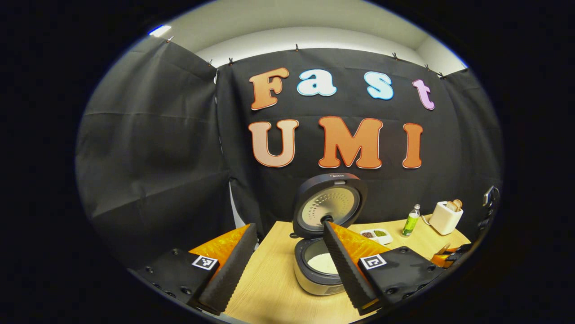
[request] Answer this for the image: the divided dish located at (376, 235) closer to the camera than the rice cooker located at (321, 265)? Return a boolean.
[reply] false
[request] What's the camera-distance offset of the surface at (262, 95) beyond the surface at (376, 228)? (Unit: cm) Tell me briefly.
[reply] In this image, the surface at (262, 95) is behind the surface at (376, 228) by roughly 19.8 cm.
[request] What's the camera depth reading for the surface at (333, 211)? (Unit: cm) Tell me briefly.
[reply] Looking through the camera, the surface at (333, 211) is about 38.7 cm away.
